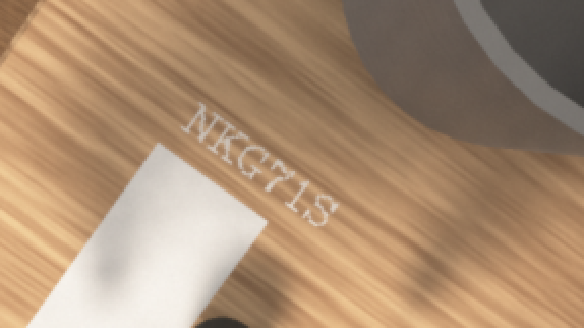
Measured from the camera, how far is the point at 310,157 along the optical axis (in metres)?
0.19

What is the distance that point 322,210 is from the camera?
0.626 feet

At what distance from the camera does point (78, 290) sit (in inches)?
7.43

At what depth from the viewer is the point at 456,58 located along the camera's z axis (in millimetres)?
116

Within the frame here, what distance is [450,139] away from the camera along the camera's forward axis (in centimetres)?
19.2
